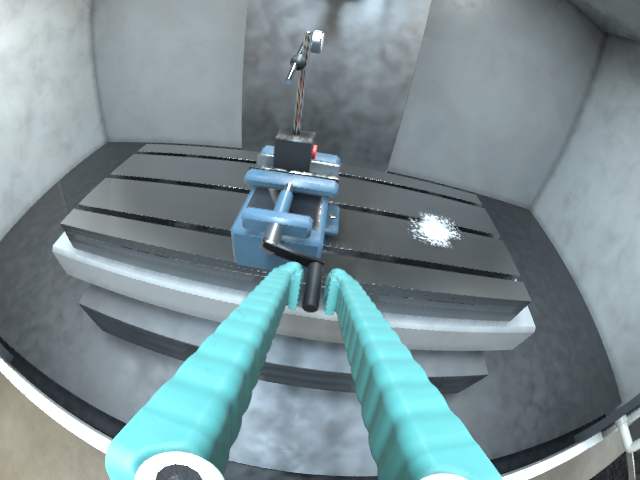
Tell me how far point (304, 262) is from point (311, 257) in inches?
0.42

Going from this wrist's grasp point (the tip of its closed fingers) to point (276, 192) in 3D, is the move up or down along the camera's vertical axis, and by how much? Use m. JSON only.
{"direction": "up", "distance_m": 0.128}

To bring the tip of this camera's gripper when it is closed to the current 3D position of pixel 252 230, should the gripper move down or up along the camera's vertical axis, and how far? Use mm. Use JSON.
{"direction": "up", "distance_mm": 66}

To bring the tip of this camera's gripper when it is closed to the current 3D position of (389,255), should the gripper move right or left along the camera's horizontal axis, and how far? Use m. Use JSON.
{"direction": "right", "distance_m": 0.128}

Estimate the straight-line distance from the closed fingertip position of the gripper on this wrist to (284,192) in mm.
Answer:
150

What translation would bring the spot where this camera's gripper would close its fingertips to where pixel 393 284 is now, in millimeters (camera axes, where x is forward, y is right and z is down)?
(111, 123, 17)

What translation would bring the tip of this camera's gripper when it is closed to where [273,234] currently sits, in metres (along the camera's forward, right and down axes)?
(0.011, -0.047, -0.060)

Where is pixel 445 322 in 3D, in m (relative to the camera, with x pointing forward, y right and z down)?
(0.459, 0.240, 0.157)

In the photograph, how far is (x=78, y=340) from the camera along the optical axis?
1.664ft

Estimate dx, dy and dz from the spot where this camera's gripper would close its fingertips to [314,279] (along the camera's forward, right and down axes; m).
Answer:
(-0.003, 0.001, -0.010)

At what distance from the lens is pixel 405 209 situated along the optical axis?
1.868 ft

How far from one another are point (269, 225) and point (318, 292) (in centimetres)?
10.1

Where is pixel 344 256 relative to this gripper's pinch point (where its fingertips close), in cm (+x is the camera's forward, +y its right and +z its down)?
(14.2, 4.7, -2.6)

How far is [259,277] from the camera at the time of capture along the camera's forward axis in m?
0.419

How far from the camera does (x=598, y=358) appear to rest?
2.093 ft

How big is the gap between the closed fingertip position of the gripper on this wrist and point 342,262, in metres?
0.140

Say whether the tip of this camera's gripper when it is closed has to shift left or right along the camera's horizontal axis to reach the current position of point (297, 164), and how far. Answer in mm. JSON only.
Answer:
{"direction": "left", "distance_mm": 29}

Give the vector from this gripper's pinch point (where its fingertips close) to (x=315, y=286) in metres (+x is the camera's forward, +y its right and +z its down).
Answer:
(-0.010, 0.002, -0.003)

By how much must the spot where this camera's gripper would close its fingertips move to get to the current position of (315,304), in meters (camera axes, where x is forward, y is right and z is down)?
(-0.025, 0.003, 0.014)
